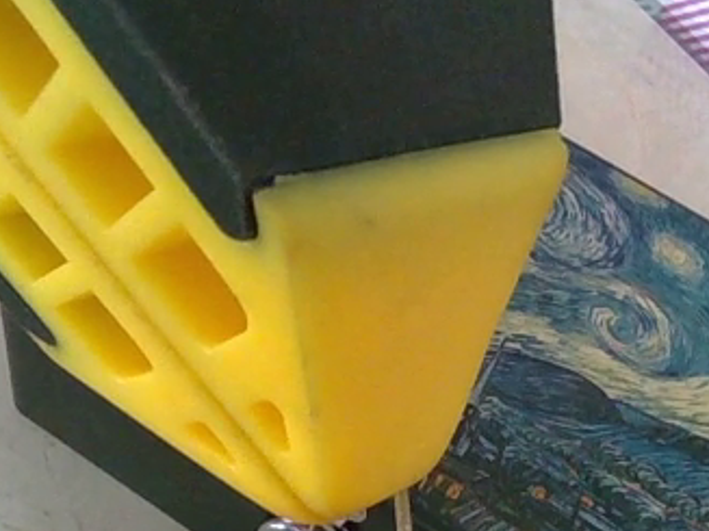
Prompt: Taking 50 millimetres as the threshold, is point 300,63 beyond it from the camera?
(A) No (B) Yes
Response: B

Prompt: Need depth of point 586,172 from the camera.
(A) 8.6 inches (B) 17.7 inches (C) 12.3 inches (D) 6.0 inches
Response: C

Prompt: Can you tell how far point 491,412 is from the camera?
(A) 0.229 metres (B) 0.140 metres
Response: A

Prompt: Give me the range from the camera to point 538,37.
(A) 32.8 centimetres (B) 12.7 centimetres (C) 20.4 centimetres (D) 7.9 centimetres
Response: D

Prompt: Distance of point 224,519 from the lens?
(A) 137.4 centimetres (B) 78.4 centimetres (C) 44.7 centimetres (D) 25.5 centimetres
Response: D

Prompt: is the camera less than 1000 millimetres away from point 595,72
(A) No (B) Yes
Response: B

